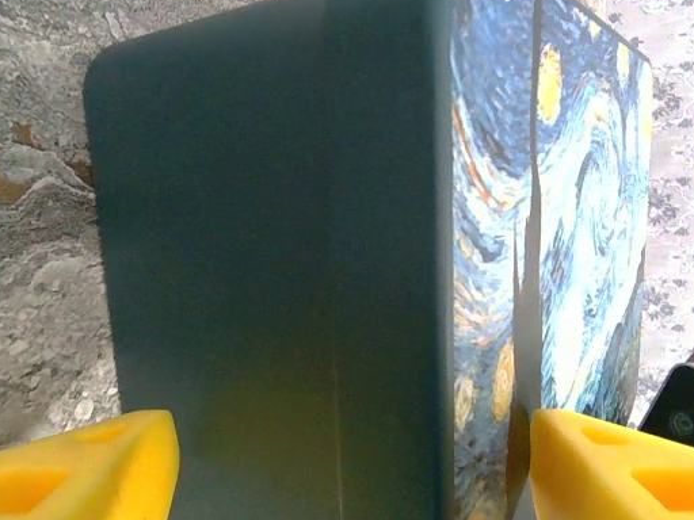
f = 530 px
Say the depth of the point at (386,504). 7.4 cm.
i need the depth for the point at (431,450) 6.8 cm.
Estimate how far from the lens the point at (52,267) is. 9.6 cm.
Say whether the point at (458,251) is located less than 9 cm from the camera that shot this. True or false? True.
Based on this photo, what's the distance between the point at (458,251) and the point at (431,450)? 2.5 cm.
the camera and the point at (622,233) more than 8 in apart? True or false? False.
